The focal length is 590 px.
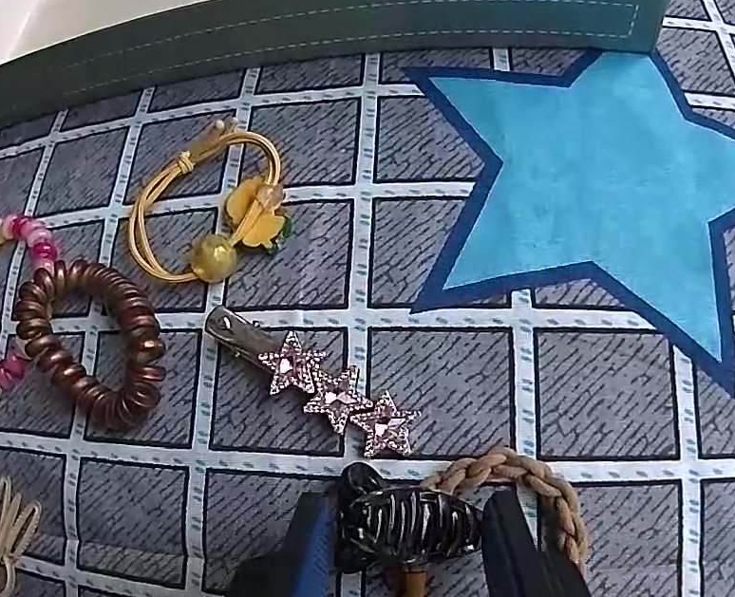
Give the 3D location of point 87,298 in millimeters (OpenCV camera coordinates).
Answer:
(-90, -2, 174)

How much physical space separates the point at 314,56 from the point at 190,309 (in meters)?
0.096

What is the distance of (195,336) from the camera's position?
6.39 inches

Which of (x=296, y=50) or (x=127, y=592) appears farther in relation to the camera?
(x=296, y=50)

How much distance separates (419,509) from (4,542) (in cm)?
13.5

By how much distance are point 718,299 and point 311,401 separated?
11.3 cm

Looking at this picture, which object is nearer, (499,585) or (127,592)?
(499,585)

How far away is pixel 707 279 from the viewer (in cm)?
14.2

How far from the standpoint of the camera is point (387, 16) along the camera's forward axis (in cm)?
17.1

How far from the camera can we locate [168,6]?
0.710 feet

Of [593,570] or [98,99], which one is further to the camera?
[98,99]

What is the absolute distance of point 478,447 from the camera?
0.455 feet

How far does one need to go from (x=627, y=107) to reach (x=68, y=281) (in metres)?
0.182

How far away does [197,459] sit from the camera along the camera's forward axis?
149mm

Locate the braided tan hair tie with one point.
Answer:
(524,474)

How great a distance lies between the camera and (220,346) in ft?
0.525

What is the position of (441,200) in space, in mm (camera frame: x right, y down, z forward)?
(21, -28, 164)

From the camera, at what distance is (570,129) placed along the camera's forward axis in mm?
166
